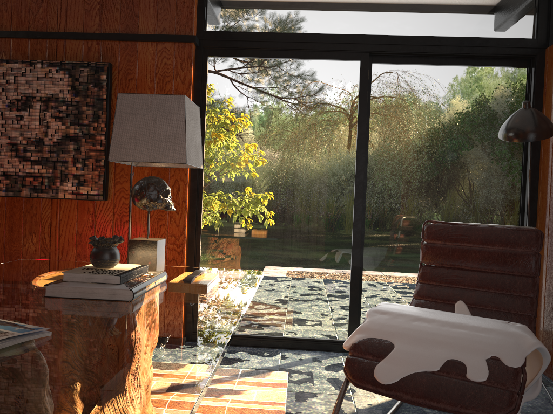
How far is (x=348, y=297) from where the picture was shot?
3075mm

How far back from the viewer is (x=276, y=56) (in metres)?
3.07

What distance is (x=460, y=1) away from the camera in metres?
3.00

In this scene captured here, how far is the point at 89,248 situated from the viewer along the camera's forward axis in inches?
121

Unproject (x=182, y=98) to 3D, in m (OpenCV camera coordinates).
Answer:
(-0.37, -0.43, 1.90)

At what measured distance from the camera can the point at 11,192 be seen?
9.94 ft

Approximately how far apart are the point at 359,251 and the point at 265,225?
0.62 metres

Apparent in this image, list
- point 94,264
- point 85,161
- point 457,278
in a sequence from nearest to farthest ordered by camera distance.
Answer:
point 94,264 → point 457,278 → point 85,161

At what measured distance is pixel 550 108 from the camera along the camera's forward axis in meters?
2.88

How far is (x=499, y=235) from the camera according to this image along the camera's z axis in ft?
8.01

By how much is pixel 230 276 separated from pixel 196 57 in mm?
1677

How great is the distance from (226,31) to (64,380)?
2.65 meters

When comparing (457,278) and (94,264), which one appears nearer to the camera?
(94,264)

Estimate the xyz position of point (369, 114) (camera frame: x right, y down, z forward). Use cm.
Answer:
(60, -60, 309)

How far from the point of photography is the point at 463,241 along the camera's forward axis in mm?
2515

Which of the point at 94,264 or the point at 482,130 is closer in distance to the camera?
the point at 94,264

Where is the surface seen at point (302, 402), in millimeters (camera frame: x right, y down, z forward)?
(125, 937, 2285)

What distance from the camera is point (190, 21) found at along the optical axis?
3017 millimetres

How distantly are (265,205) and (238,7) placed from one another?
50.5 inches

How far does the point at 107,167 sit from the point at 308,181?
4.18 ft

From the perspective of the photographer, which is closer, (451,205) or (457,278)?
(457,278)

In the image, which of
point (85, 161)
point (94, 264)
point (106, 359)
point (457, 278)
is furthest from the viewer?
point (85, 161)

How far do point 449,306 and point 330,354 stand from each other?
92 cm
